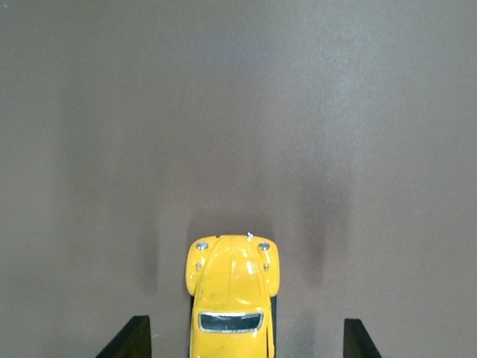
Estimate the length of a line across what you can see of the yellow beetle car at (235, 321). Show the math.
Real size ≈ 3.8 cm
Edge pixels: (191, 321), (275, 321)
Size in the image = 275 - 191 = 84 px
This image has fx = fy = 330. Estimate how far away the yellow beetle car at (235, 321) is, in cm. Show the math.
Distance = focal length × real size / size in the image = 330 × 3.8 / 84 = 14.9 cm
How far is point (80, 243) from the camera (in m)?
0.172
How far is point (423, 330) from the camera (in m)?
0.185
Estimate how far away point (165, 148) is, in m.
0.175
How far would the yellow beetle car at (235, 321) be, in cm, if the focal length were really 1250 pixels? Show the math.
Distance = focal length × real size / size in the image = 1250 × 3.8 / 84 = 56.5 cm
